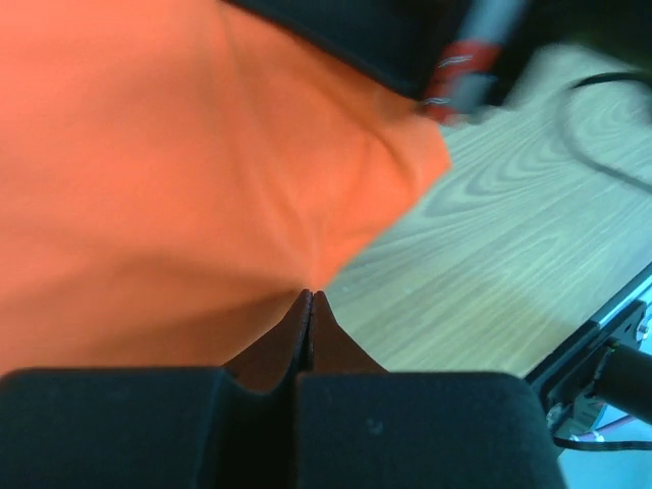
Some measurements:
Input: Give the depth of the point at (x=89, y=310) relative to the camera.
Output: 134 millimetres.
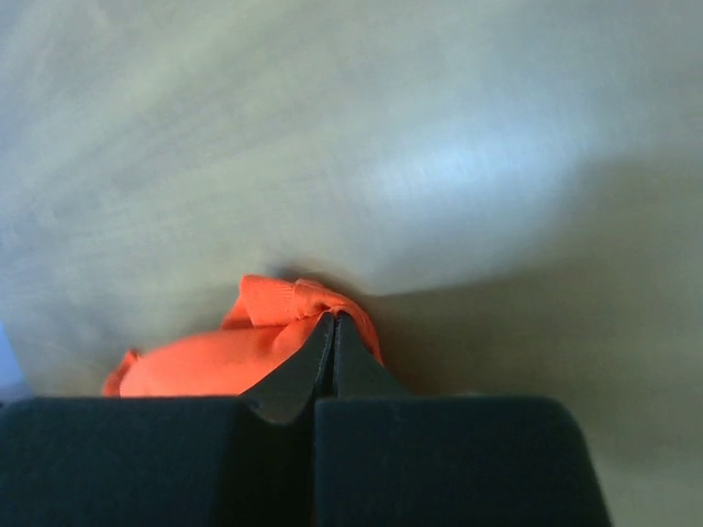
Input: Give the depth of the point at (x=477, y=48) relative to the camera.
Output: 100 millimetres.
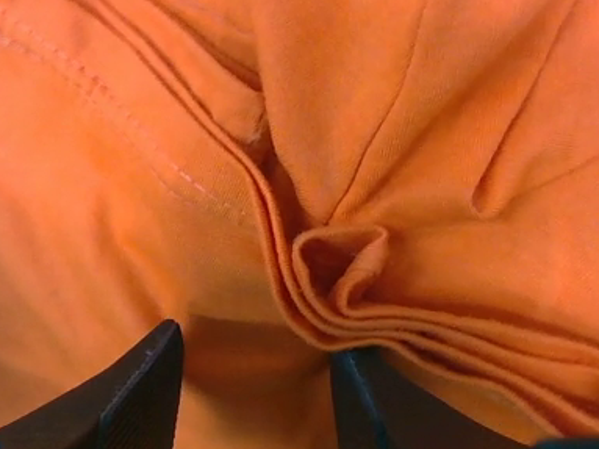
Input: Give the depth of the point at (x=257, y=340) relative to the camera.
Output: 149 millimetres.
